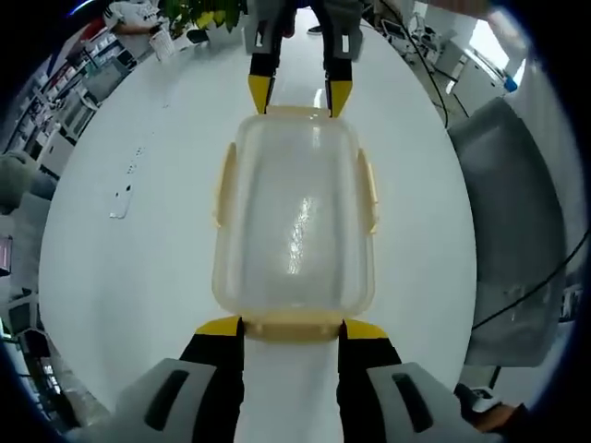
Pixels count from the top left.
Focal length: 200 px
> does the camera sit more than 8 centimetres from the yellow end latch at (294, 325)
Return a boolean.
True
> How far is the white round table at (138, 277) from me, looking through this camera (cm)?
20.5 centimetres
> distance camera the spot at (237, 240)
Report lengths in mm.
173 millimetres
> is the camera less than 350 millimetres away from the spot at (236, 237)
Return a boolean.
True
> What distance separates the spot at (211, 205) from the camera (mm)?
229 millimetres
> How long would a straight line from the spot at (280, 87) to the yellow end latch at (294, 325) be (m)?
0.373 metres
